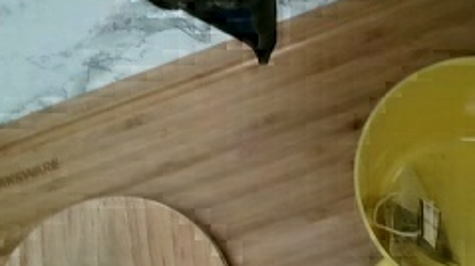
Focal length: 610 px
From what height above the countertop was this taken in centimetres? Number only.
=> 35.3
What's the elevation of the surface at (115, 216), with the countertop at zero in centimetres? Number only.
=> 4.3
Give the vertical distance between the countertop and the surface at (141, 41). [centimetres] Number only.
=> 0.0
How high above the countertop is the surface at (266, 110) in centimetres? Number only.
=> 1.7
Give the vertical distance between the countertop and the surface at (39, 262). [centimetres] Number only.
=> 4.4
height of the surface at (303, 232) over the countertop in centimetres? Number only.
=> 1.8
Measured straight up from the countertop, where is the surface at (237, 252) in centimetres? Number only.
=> 1.8
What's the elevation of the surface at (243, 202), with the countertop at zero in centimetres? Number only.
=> 1.8
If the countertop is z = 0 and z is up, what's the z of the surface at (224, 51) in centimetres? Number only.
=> 1.6
